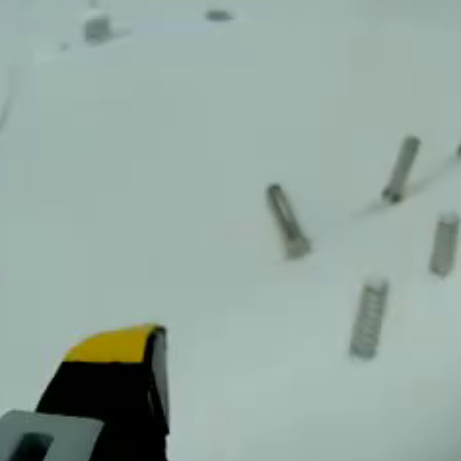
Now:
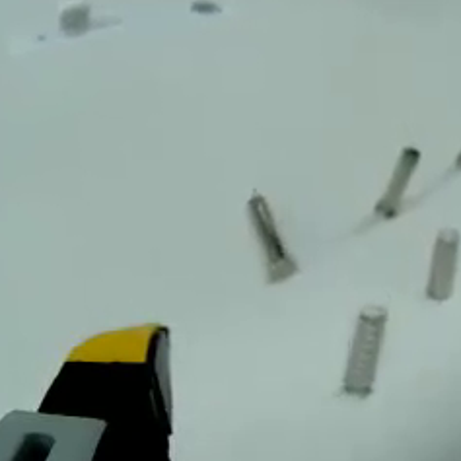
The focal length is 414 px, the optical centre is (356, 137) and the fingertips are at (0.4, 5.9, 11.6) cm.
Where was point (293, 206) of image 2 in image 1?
[305, 193]
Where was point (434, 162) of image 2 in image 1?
[436, 151]
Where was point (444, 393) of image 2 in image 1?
[445, 358]
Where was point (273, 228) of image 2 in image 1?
[289, 213]
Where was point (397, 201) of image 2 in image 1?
[402, 187]
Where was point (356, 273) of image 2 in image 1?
[365, 252]
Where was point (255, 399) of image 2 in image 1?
[270, 364]
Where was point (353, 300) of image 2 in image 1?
[360, 275]
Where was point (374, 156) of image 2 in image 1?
[377, 146]
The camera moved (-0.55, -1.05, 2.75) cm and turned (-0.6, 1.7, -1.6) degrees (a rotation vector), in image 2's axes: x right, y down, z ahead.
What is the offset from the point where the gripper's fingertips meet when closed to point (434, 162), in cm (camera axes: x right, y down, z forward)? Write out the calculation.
Match in image 1: (436, 151)
Lens distortion: small
Without the rotation = (436, 151) rotated by (0.6, -1.7, 1.6) degrees = (423, 149)
Parallax in y = 149 - 162 = -13 px
Pixels from centre = 149 - 137 = 12 px
Depth = (focal length * move down - pixels from centre * move ahead) / parallax = (414 * (-1.05) - 12 * 2.75) / (-13) = (-434.7 - 33) / (-13) = -467.7 / (-13) = 36.0 cm
Right of the camera = (x - centre x) * depth / focal length = (434 - 356) * 36.0 / 414 = 6.8 cm
Down from the camera = (y - centre y) * depth / focal length = (162 - 137) * 36.0 / 414 = 2.2 cm
From the fingertips = (right, down, depth) - fingertips = (6.8, 2.2, 36.0) - (0.4, 5.9, 11.6) = (6.4, -3.7, 24.4) cm
Would the fingertips close on that exact spot? no
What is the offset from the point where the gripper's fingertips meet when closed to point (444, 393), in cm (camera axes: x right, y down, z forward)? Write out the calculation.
Match in image 1: (445, 358)
Lens distortion: too large to triangulate
Depth by eye ≈ 19.9 cm
Right of the camera ≈ 5.0 cm
Down from the camera ≈ 14.6 cm
From the fingertips = (right, down, depth) - fingertips = (5.0, 14.6, 19.9) - (0.4, 5.9, 11.6) = (4.6, 8.7, 8.3) cm
Would the fingertips close on that exact spot? no
